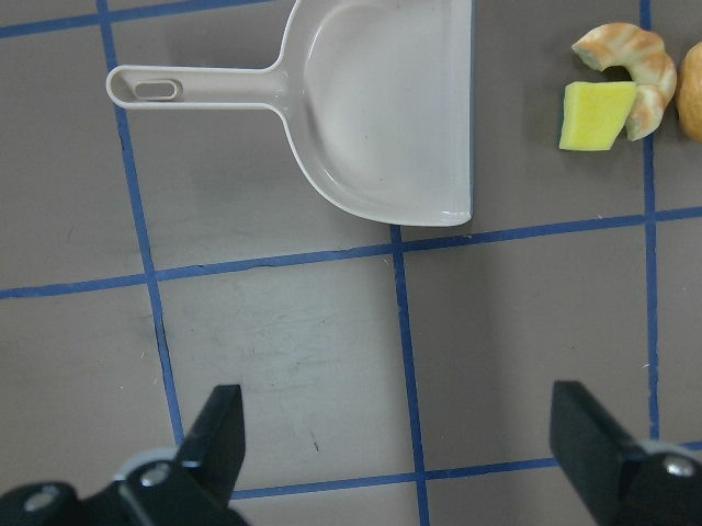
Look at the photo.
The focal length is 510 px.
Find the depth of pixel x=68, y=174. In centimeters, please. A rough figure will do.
The depth is 48 centimeters.
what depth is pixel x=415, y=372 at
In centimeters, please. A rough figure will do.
Its depth is about 51 centimeters.
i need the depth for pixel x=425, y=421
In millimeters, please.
That's 514 millimeters.
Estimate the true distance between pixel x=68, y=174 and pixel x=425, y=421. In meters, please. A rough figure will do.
Estimated: 0.42 meters.
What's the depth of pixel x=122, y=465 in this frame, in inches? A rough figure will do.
The camera is 21 inches from pixel x=122, y=465.
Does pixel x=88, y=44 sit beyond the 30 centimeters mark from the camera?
yes
